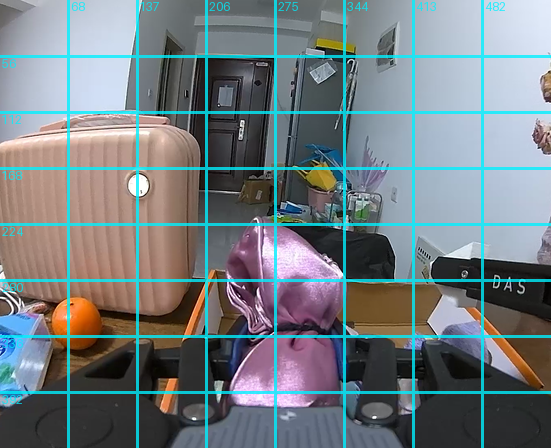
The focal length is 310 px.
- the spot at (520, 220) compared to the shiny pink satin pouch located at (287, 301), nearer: The shiny pink satin pouch located at (287, 301).
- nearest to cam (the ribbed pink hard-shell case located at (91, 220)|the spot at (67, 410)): The spot at (67, 410).
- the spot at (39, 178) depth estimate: 28.2 cm.
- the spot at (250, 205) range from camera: 403.1 cm.
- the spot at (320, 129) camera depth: 278.5 cm.
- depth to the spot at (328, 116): 274.7 cm.
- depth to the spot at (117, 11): 189.6 cm.
